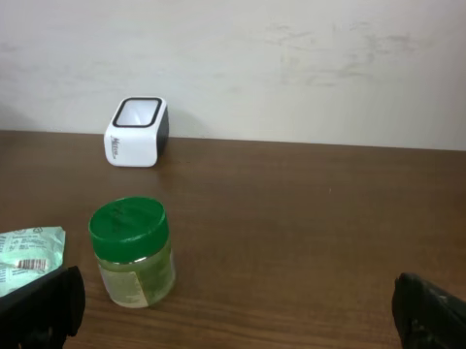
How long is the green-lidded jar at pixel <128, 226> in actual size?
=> approx. 100 mm
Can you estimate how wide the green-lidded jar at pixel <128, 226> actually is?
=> approx. 59 mm
